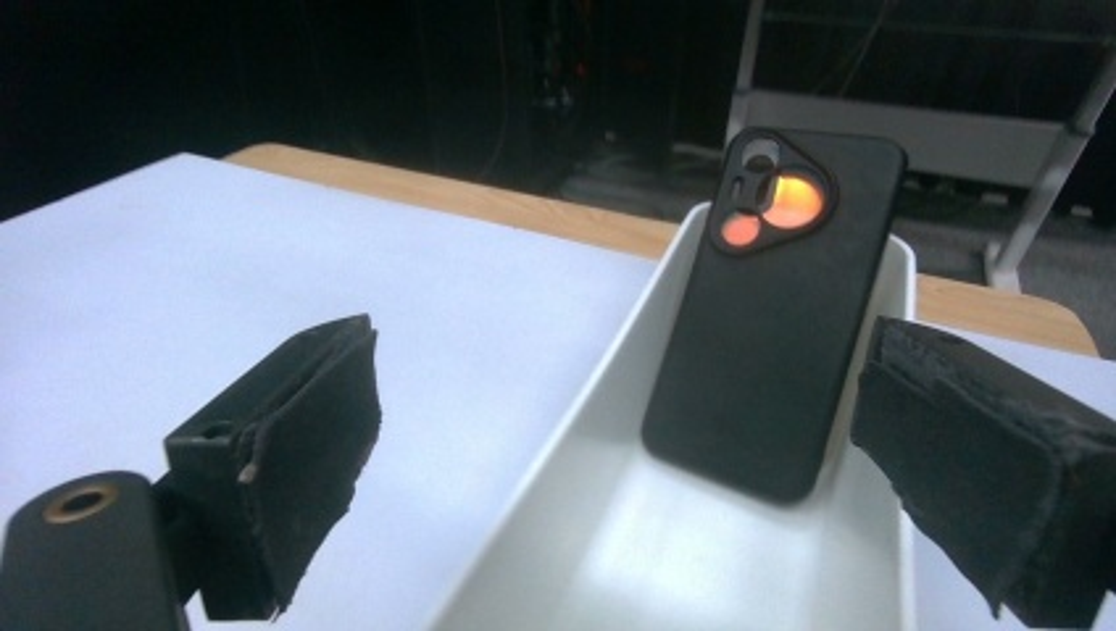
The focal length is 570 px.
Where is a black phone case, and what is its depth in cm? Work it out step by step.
Location: (740, 408)
Edge pixels: (721, 480), (824, 135)
Size in the image = sqrt((824 - 721)^2 + (480 - 135)^2) = 360 px
True size: about 16.2 cm
Depth = focal length * true size / size in the image = 570 * 16.2 / 360 = 25.6 cm
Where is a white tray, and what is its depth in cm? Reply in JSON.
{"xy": [630, 548], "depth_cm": 23.8}
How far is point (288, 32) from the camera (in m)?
1.357
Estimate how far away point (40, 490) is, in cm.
26.2
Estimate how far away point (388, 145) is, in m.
1.566
